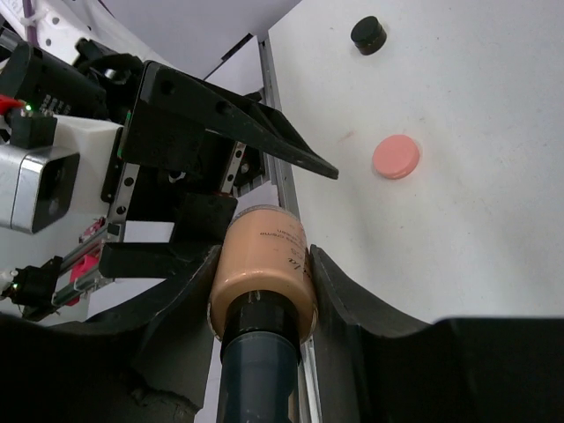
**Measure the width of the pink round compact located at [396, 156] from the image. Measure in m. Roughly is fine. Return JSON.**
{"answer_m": 0.06}

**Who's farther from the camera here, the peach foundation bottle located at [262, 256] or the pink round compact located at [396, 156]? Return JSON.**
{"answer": "pink round compact"}

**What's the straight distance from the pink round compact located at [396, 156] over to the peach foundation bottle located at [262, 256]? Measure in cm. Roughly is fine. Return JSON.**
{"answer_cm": 35}

